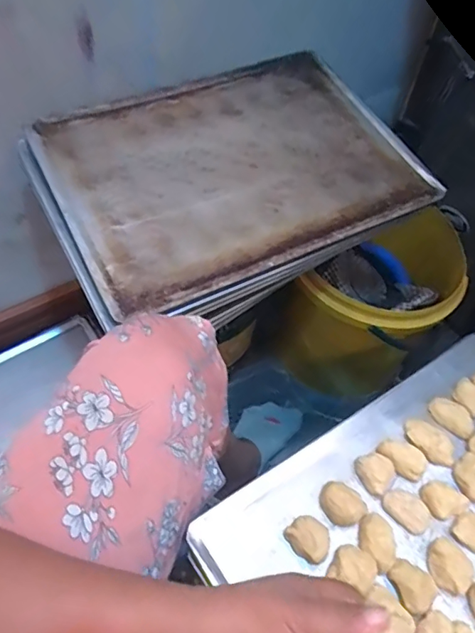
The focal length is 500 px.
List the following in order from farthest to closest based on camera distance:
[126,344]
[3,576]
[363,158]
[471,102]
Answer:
[471,102], [363,158], [126,344], [3,576]

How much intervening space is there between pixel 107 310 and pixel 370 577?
35.5cm

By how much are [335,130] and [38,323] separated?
0.64 m

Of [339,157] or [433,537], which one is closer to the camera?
[433,537]

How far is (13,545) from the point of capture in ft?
1.08

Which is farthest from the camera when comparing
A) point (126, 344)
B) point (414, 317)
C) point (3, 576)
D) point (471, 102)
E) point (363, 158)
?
point (471, 102)

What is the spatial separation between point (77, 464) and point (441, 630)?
333mm

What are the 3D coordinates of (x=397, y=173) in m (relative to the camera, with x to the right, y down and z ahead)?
(0.206, -0.184, 0.649)

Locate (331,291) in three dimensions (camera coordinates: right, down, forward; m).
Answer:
(0.138, -0.036, 0.740)

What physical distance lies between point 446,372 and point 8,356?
0.75 meters

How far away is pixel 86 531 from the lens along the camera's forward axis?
390 millimetres

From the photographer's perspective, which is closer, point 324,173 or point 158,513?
point 158,513

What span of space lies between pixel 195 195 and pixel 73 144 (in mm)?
164

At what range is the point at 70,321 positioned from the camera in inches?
38.49

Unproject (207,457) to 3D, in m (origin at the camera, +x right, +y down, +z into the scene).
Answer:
(-0.030, 0.144, 0.516)

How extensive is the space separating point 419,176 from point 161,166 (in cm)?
33.0

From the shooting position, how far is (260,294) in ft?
2.05

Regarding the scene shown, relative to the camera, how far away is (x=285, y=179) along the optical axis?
645 millimetres

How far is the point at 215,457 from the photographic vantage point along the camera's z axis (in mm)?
529

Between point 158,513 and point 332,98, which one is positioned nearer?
point 158,513

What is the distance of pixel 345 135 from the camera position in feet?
2.23

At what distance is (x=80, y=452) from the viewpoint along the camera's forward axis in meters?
0.40

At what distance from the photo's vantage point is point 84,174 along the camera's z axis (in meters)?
0.60
